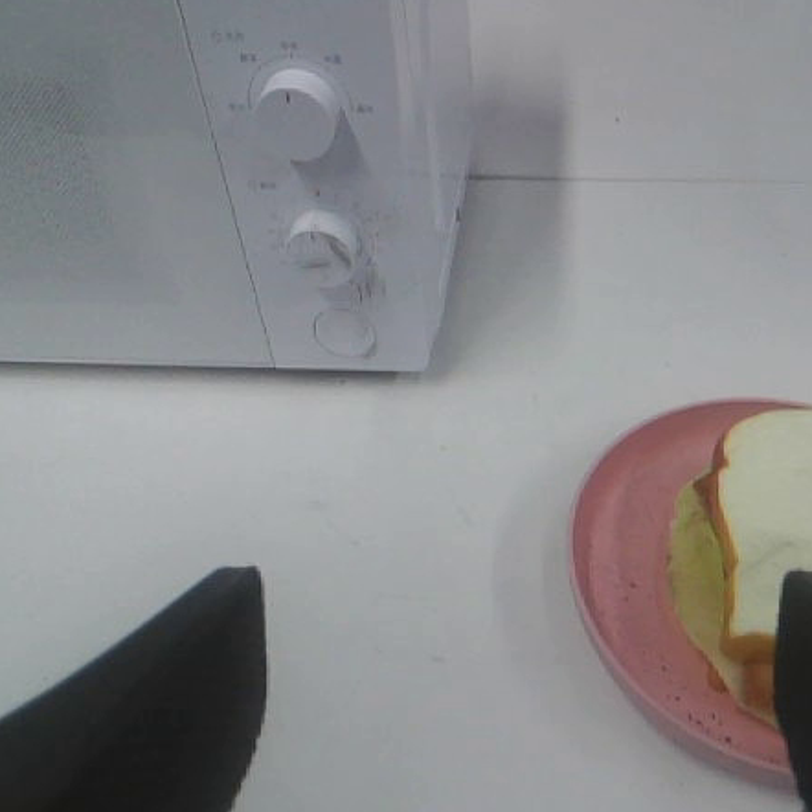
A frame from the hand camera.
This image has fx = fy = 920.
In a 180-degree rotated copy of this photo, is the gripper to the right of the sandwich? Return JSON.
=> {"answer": "yes"}
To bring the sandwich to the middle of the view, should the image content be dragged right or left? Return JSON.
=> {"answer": "left"}
